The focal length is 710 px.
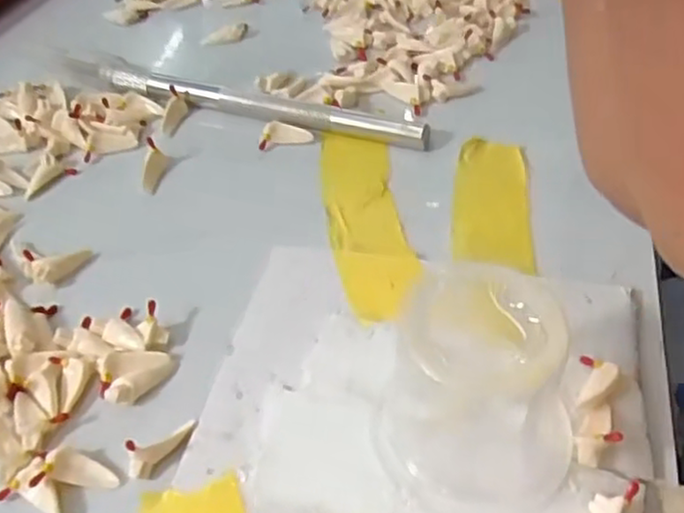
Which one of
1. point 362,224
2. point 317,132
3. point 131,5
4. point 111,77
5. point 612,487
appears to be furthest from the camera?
point 131,5

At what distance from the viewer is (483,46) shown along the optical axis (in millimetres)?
241

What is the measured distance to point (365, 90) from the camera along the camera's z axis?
23.2cm

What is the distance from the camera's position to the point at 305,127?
0.720 ft

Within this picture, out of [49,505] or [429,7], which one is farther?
[429,7]

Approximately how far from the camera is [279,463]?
0.463 feet

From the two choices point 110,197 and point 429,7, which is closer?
point 110,197

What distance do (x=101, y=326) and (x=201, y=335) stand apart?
0.080ft

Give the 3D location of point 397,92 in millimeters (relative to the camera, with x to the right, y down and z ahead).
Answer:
(18, -53, 227)

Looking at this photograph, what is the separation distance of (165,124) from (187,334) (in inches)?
3.36

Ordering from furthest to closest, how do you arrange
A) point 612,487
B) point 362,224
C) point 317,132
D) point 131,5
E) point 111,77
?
point 131,5 > point 111,77 > point 317,132 > point 362,224 > point 612,487

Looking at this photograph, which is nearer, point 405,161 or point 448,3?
point 405,161

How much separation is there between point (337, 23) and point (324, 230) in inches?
4.01

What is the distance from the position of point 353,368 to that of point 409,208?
2.25 inches

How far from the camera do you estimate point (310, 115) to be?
0.218 metres

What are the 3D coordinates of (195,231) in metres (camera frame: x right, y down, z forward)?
(-0.041, -0.007, 0.197)

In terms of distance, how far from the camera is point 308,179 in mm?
206

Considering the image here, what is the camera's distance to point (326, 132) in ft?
0.714

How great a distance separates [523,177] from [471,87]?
0.148 feet

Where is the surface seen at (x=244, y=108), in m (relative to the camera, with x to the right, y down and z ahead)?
(-0.031, -0.047, 0.227)

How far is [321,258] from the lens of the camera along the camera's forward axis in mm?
183

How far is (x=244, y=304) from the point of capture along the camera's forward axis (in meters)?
0.176

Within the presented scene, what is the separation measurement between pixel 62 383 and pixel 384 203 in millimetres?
93
